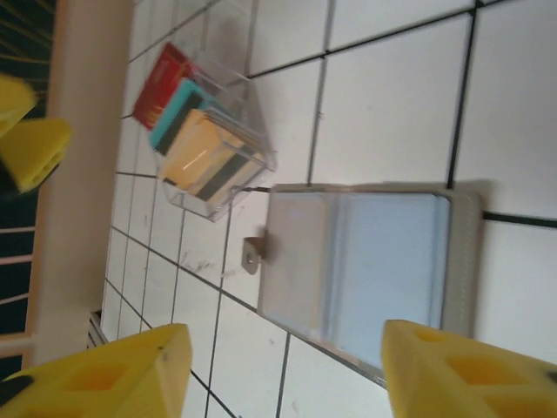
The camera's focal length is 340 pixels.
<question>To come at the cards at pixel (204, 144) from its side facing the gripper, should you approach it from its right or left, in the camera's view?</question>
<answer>right</answer>
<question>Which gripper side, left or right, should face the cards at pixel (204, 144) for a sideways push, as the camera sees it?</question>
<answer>left</answer>
